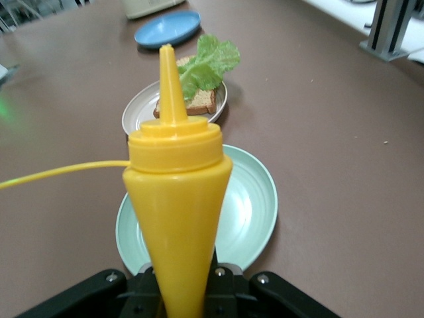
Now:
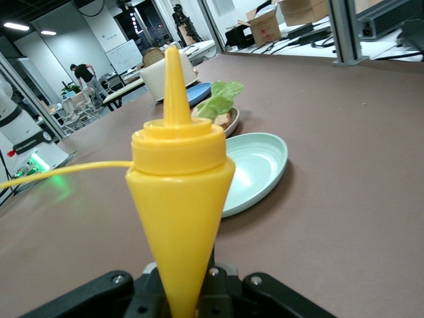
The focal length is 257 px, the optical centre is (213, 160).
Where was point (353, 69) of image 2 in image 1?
[383, 67]
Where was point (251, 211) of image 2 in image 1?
hidden
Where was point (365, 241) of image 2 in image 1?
out of view
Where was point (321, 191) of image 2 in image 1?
[304, 283]
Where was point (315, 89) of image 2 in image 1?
[329, 84]
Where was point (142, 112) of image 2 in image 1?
[109, 29]
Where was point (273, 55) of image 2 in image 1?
out of view
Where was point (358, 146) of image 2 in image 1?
[364, 221]
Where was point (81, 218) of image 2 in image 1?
[10, 195]
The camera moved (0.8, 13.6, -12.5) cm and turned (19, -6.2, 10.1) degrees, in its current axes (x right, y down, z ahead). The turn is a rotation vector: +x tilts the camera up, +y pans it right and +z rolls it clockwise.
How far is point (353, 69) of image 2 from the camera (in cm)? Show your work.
Match in image 1: (383, 67)
Lens distortion: small
Corrected for the turn = (383, 67) rotated by (-19, 6.2, -10.1) degrees = (398, 122)
Disparity in y = 122 - 69 = 53 px
Pixels from centre = 122 - 160 = -38 px
Depth = (focal length * move down - pixels from centre * move ahead) / disparity = (257 * 13.6 - (-38) * (-12.5)) / 53 = (3495.2 - 475) / 53 = 3020.2 / 53 = 57.0 cm
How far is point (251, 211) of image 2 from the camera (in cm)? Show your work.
Match in image 1: hidden, so can't triangulate
Depth: about 33.6 cm
